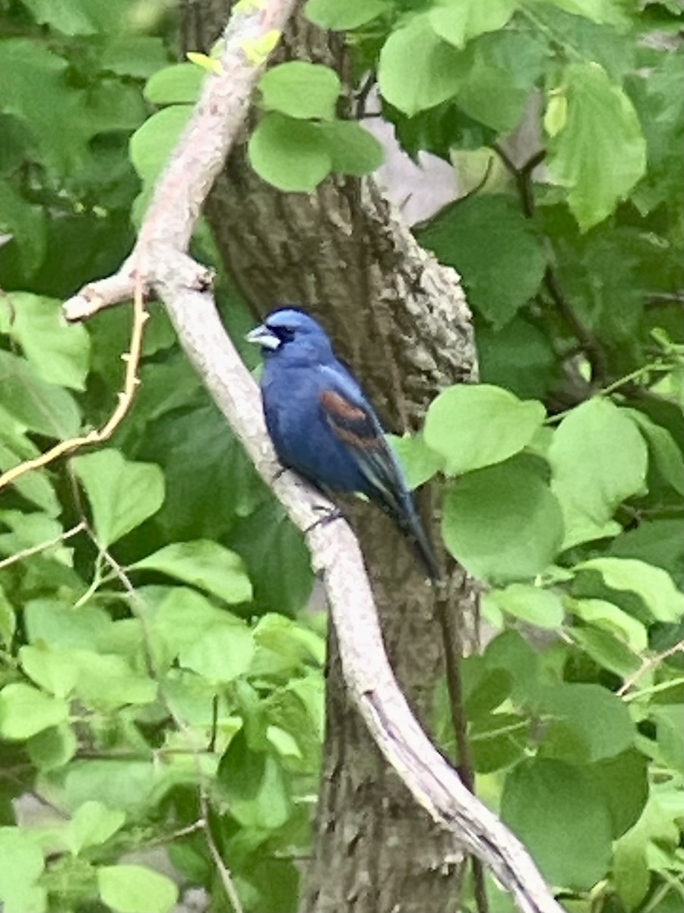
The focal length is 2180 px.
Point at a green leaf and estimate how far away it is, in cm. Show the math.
Pixel: (596, 144)
Edges: (592, 62), (597, 221)
Size in the image = sqrt((597 - 592)**2 + (221 - 62)**2) = 159 px
True size ~ 8.0 cm
Depth = focal length * true size / size in the image = 2180 * 8.0 / 159 = 109.7 cm
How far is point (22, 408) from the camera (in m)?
1.185
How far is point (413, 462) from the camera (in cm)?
100.6
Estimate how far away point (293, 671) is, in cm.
131.1
